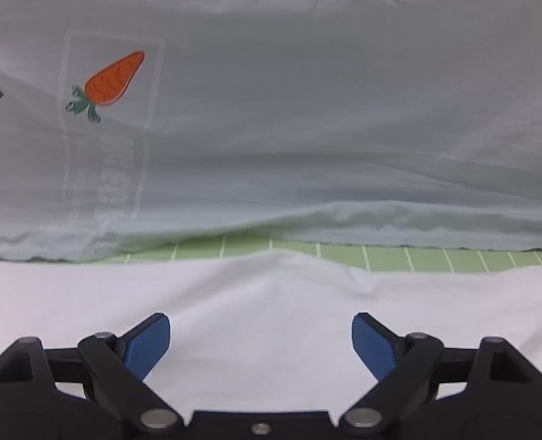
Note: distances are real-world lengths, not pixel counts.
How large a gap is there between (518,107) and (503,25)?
0.266 ft

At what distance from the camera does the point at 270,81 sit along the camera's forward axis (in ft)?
0.808

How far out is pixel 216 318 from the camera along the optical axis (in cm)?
22.4

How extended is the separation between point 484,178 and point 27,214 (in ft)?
1.460

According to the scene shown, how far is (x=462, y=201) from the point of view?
295 mm

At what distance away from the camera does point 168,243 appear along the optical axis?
27.7 centimetres

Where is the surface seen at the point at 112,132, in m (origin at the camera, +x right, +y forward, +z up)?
(-0.128, 0.258, 0.072)

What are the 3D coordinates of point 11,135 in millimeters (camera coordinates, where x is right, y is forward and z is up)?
(-230, 242, 77)

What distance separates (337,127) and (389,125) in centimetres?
4.5

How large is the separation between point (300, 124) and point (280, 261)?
109mm

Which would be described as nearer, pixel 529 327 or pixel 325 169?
pixel 529 327

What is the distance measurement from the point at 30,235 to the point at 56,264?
2.00 inches

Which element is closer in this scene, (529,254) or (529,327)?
(529,327)

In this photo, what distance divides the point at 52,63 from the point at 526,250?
17.51 inches

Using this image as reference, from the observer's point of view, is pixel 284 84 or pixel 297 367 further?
pixel 284 84

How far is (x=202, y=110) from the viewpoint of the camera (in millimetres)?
257

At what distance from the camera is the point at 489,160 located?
28.3 cm

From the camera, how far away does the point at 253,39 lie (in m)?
0.223

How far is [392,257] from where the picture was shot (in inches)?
10.65

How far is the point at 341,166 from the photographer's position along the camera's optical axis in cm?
29.3

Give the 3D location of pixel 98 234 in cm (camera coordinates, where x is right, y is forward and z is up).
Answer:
(-14.2, 26.5, -1.1)
